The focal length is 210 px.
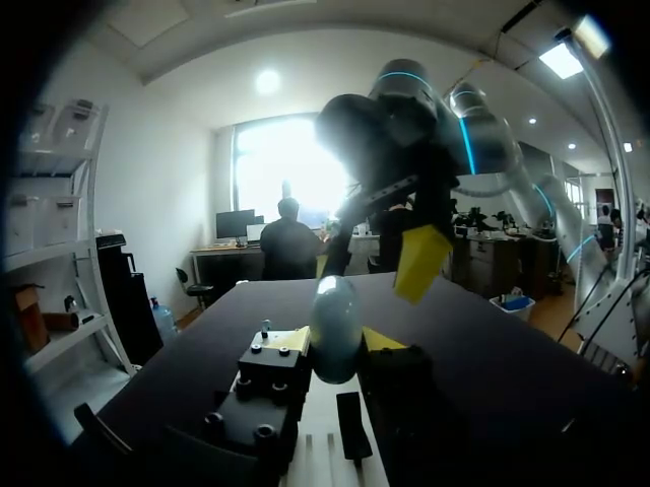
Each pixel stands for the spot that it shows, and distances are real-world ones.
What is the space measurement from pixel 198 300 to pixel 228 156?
6.540 feet

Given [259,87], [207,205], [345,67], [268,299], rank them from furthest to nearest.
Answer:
[207,205] → [259,87] → [345,67] → [268,299]

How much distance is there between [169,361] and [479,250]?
205.7cm

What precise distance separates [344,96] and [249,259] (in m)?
2.57

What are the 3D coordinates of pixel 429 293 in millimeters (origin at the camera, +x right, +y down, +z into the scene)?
(237, 114, 492)

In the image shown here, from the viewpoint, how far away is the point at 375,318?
1.310 feet

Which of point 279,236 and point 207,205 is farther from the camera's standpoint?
point 207,205

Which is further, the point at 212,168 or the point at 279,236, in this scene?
the point at 212,168

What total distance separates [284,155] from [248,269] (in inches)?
62.17

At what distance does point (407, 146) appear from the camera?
150 mm

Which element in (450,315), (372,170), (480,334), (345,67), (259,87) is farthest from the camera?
(259,87)

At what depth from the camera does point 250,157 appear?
8.751 feet

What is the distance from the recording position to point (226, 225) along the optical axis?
2415 millimetres

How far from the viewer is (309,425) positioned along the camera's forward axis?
151 mm

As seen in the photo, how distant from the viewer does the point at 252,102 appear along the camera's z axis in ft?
6.77

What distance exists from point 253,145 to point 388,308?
298.8 centimetres

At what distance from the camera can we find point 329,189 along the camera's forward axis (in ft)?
8.95

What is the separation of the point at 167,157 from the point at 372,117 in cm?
247.7

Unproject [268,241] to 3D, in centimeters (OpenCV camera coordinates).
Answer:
(-48.7, -4.6, 152.5)

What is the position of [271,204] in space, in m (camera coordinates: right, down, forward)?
(-0.855, -0.595, 2.777)

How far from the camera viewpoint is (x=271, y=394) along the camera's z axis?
0.07 metres

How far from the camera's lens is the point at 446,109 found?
0.733 ft
